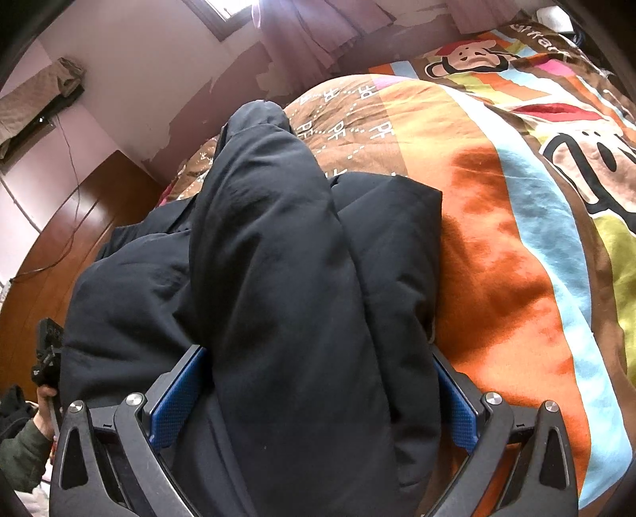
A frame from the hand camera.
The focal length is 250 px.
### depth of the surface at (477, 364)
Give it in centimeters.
About 8 centimeters.

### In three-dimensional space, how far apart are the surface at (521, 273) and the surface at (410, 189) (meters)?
About 0.07 meters.

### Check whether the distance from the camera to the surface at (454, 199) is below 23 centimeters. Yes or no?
Yes.

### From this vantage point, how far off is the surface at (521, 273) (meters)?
About 0.08 meters.

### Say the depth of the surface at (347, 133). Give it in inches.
About 9 inches.

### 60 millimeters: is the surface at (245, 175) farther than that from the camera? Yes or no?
Yes.

